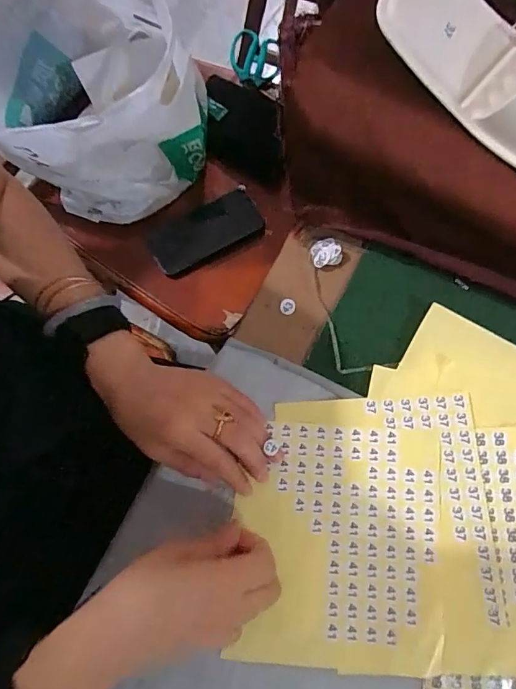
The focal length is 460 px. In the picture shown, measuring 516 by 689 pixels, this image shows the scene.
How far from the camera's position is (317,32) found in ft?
1.118

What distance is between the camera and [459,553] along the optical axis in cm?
34.2

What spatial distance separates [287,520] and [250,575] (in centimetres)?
6.5

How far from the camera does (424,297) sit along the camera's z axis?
0.402 meters

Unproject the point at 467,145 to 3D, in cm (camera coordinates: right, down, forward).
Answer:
(14.8, -14.1, 31.5)

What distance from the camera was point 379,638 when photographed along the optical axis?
13.11 inches

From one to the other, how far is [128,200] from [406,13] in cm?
45.9

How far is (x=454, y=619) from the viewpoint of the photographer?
332mm

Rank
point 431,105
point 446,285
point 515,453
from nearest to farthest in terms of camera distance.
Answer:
point 431,105, point 515,453, point 446,285

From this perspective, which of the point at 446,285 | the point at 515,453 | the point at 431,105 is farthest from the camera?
the point at 446,285

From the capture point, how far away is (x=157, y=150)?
60.6cm

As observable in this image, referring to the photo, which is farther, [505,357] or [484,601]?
[505,357]

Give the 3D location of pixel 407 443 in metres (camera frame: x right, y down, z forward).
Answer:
(0.120, 0.078, 0.364)

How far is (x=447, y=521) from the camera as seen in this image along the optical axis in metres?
0.349

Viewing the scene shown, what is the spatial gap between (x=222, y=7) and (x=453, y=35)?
147.0cm

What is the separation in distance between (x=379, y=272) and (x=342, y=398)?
12.3 cm

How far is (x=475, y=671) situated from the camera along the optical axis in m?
0.324

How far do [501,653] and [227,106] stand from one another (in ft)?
2.477

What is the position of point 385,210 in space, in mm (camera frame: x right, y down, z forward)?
(106, -111, 372)

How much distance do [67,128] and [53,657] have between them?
0.446m

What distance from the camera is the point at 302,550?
0.352m

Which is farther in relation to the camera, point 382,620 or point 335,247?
point 335,247
